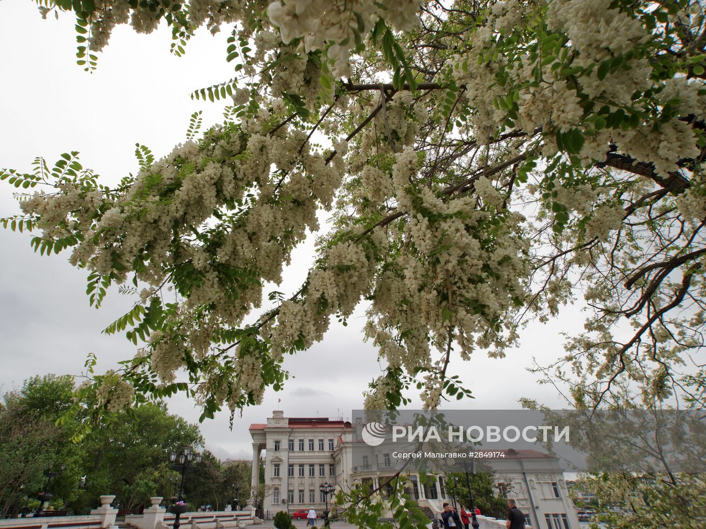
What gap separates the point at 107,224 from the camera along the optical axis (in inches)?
117

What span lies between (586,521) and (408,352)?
6.88m

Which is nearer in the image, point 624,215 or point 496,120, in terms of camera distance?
point 496,120

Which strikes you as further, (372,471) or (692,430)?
(372,471)

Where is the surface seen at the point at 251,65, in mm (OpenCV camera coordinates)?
(-856, -1668, 2962)

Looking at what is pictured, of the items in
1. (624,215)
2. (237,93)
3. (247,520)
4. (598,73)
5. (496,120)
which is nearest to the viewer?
(598,73)

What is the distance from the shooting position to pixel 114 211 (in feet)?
9.80

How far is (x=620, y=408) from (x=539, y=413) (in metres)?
1.96

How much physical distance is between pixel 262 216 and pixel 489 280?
232 cm

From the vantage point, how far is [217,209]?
3747mm

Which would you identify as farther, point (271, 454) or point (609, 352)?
point (271, 454)

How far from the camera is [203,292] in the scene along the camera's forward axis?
11.0ft

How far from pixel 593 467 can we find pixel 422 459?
6.38 metres

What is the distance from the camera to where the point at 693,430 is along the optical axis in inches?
234

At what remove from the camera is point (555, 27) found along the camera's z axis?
2385 mm

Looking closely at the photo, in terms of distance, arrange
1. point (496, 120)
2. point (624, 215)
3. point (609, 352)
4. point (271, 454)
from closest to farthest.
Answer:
point (496, 120) → point (624, 215) → point (609, 352) → point (271, 454)

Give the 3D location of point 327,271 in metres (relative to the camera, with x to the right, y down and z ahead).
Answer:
(-0.26, 0.07, 3.65)

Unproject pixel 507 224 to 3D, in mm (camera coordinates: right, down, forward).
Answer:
(1780, -464, 4092)

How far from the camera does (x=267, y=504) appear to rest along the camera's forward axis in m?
48.8

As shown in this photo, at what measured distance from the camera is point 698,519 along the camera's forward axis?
5.06 m

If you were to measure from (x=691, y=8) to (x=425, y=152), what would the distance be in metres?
3.42

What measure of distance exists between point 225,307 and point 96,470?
44.4 metres

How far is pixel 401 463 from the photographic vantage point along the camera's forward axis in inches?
152
